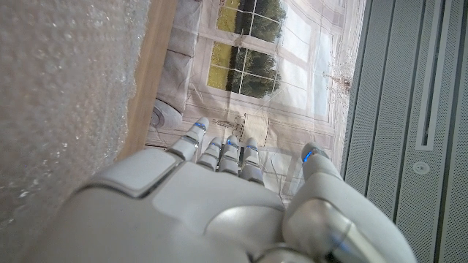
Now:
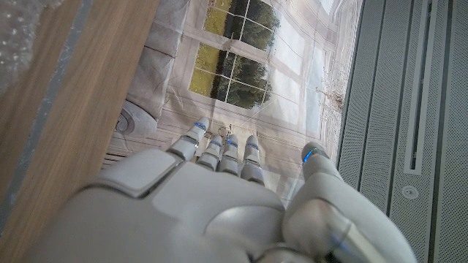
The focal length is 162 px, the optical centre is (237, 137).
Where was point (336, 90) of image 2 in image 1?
[344, 73]
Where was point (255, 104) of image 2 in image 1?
[266, 93]
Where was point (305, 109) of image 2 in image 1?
[313, 94]
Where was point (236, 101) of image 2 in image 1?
[249, 91]
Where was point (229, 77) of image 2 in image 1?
[242, 70]
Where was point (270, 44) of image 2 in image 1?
[278, 36]
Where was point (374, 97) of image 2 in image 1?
[385, 75]
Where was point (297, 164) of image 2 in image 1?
hidden
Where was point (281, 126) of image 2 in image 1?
[290, 111]
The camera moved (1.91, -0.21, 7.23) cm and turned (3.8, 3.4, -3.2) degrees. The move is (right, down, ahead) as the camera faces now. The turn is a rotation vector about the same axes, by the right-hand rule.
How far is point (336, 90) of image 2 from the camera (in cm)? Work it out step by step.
Same point in image 1: (344, 73)
Lens distortion: small
Without the rotation = (344, 73) rotated by (-3.8, -3.4, 3.2) degrees = (331, 93)
Shift in x = 331 - 336 = -5 px, too small to triangulate
Depth by eye ≈ 76.3 cm
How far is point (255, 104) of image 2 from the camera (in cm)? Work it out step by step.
Same point in image 1: (266, 93)
Lens distortion: small
Without the rotation = (266, 93) rotated by (-3.8, -3.4, 3.2) degrees = (258, 106)
Shift in x = 258 - 255 = 3 px, too small to triangulate
Depth by eye ≈ 57.4 cm
